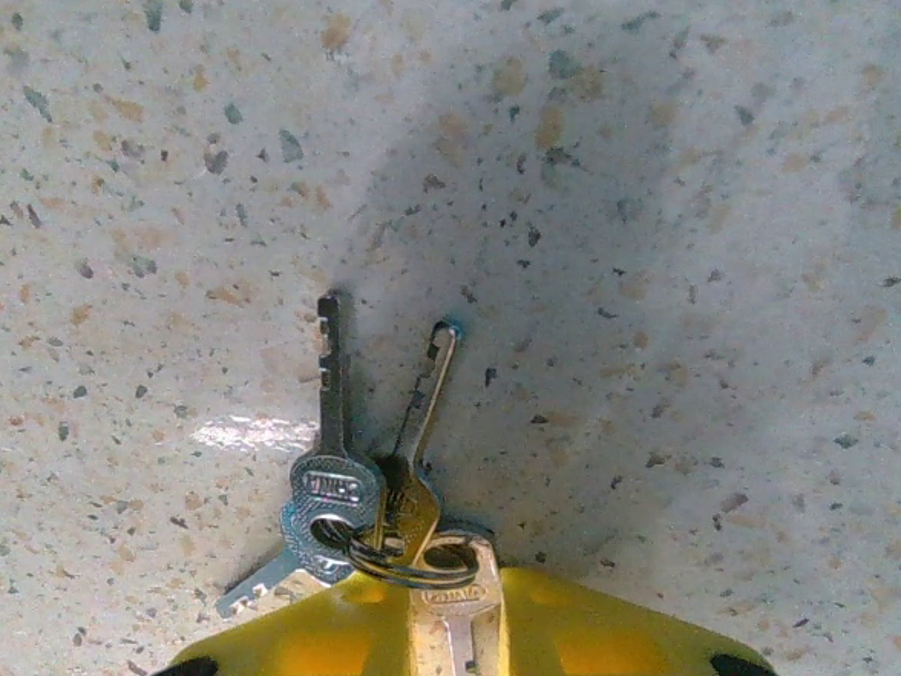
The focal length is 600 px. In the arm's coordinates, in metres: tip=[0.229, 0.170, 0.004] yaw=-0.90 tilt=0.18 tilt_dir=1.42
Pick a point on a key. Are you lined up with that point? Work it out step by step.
Key: pixel (457, 607)
Going straight down, the gripper lands at: (460, 595)
Offset right in the image ≈ 0.000 m
Offset up in the image ≈ -0.002 m
Image right, in the arm's axes = (cos(yaw), sin(yaw)) = (cos(-0.90), sin(-0.90)) = (0.622, -0.783)
Image up, in the arm's axes = (-sin(yaw), cos(yaw)) = (0.783, 0.622)
Move = offset right × image right + offset up × image up = 0.000 × (0.622, -0.783) + (-0.002) × (0.783, 0.622) = (-0.002, -0.001) m
New position = tip + move = (0.229, 0.170) + (-0.002, -0.001) = (0.227, 0.169) m
Length of the move = √((-0.002)² + (-0.001)²) = 0.002 m
Lined up (within 0.02 m)? 0.002 < 0.02, so yes
